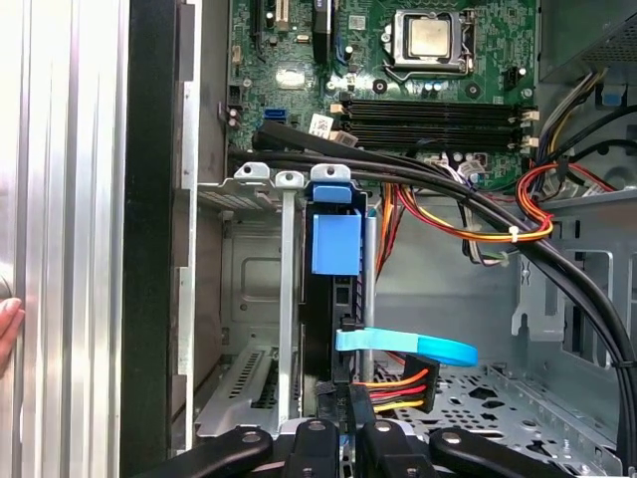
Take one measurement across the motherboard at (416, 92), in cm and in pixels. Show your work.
Physical span ≈ 24.2 cm
Edge pixels: (228, 91), (534, 94)
Span in pixels = √((534 − 228)² + (94 − 91)²) = 306 px
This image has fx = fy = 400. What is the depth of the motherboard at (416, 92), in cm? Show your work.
Distance from the camera = focal length × physical span / span in pixels = 400 × 24.2 / 306 = 31.6 cm
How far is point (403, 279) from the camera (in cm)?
32.9
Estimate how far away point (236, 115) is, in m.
0.300
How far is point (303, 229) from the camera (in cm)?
17.8
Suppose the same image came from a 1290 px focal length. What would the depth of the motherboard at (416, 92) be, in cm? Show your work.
Distance from the camera = focal length × physical span / span in pixels = 1290 × 24.2 / 306 = 102.0 cm
